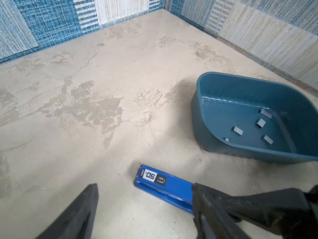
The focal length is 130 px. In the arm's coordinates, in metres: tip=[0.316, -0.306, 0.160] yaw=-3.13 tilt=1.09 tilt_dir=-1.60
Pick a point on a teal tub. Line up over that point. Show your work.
Teal tub: pixel (200, 115)
Where the gripper would land: (135, 206)
Offset right in the picture ≈ 0.109 m
Offset up in the picture ≈ 0.123 m
Picture right, in the arm's axes = (cos(yaw), sin(yaw)) = (cos(-3.13), sin(-3.13)) = (-1.000, -0.012)
Picture up, in the arm's axes = (-sin(yaw), cos(yaw)) = (0.012, -1.000)
Move = offset right * picture right + offset up * picture up = 0.109 * (-1.000, -0.012) + 0.123 * (0.012, -1.000) = (-0.108, -0.124) m
Goal = tip + move = (0.316, -0.306) + (-0.108, -0.124) = (0.208, -0.430) m
Distance to move = sqrt((-0.108)^2 + (-0.124)^2) = 0.164 m
Already lined up (within 0.02 m)? 0.164 >= 0.02, so no
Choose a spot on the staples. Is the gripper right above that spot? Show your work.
Staples: pixel (237, 130)
Where the gripper would land: (135, 206)
Offset right in the picture ≈ 0.220 m
Offset up in the picture ≈ 0.129 m
Picture right, in the arm's axes = (cos(yaw), sin(yaw)) = (cos(-3.13), sin(-3.13)) = (-1.000, -0.012)
Picture up, in the arm's axes = (-sin(yaw), cos(yaw)) = (0.012, -1.000)
Move = offset right * picture right + offset up * picture up = 0.220 * (-1.000, -0.012) + 0.129 * (0.012, -1.000) = (-0.218, -0.132) m
Goal = tip + move = (0.316, -0.306) + (-0.218, -0.132) = (0.098, -0.438) m
Distance to move = sqrt((-0.218)^2 + (-0.132)^2) = 0.255 m
Lined up (within 0.02 m)? 0.255 >= 0.02, so no
